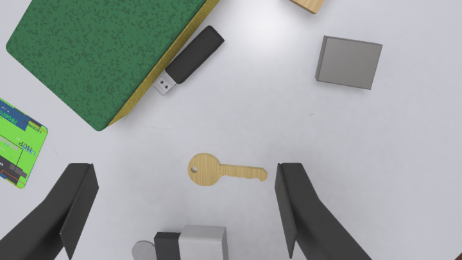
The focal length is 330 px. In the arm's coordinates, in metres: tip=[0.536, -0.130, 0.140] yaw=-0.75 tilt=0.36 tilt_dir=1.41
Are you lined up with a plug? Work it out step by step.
Plug: pixel (189, 60)
Where the gripper would land: (217, 125)
Offset right in the picture ≈ -0.013 m
Offset up in the picture ≈ 0.039 m
Picture right, in the arm's axes = (cos(yaw), sin(yaw)) = (cos(-0.75), sin(-0.75)) = (0.732, -0.682)
Picture up, in the arm's axes = (-sin(yaw), cos(yaw)) = (0.682, 0.732)
Move = offset right * picture right + offset up * picture up = -0.013 * (0.732, -0.682) + 0.039 * (0.682, 0.732) = (0.017, 0.037) m
Target = tip + move = (0.536, -0.130) + (0.017, 0.037) = (0.553, -0.093) m
Length of the move = sqrt(0.017^2 + 0.037^2) = 0.041 m
Lined up (within 0.02 m)? 0.041 >= 0.02, so no
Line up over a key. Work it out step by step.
Key: pixel (217, 170)
Where the gripper would land: (217, 125)
Offset right in the picture ≈ 0.002 m
Offset up in the picture ≈ -0.027 m
Picture right, in the arm's axes = (cos(yaw), sin(yaw)) = (cos(-0.75), sin(-0.75)) = (0.732, -0.682)
Picture up, in the arm's axes = (-sin(yaw), cos(yaw)) = (0.682, 0.732)
Move = offset right * picture right + offset up * picture up = 0.002 * (0.732, -0.682) + (-0.027) * (0.682, 0.732) = (-0.017, -0.021) m
Target = tip + move = (0.536, -0.130) + (-0.017, -0.021) = (0.519, -0.151) m
Length of the move = sqrt((-0.017)^2 + (-0.021)^2) = 0.027 m
Lined up before moving (within 0.02 m)? 0.027 >= 0.02, so no
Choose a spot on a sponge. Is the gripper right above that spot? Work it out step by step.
Sponge: pixel (113, 25)
Where the gripper would land: (217, 125)
Offset right in the picture ≈ -0.043 m
Offset up in the picture ≈ 0.057 m
Picture right, in the arm's axes = (cos(yaw), sin(yaw)) = (cos(-0.75), sin(-0.75)) = (0.732, -0.682)
Picture up, in the arm's axes = (-sin(yaw), cos(yaw)) = (0.682, 0.732)
Move = offset right * picture right + offset up * picture up = -0.043 * (0.732, -0.682) + 0.057 * (0.682, 0.732) = (0.007, 0.071) m
Target = tip + move = (0.536, -0.130) + (0.007, 0.071) = (0.543, -0.059) m
Length of the move = sqrt(0.007^2 + 0.071^2) = 0.071 m
Lined up (within 0.02 m)? 0.071 >= 0.02, so no
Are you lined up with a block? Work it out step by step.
Block: pixel (348, 62)
Where the gripper would land: (217, 125)
Offset right in the picture ≈ 0.067 m
Offset up in the picture ≈ 0.040 m
Picture right, in the arm's axes = (cos(yaw), sin(yaw)) = (cos(-0.75), sin(-0.75)) = (0.732, -0.682)
Picture up, in the arm's axes = (-sin(yaw), cos(yaw)) = (0.682, 0.732)
Move = offset right * picture right + offset up * picture up = 0.067 * (0.732, -0.682) + 0.040 * (0.682, 0.732) = (0.076, -0.016) m
Target = tip + move = (0.536, -0.130) + (0.076, -0.016) = (0.612, -0.146) m
Length of the move = sqrt(0.076^2 + (-0.016)^2) = 0.078 m
Lined up (within 0.02 m)? 0.078 >= 0.02, so no
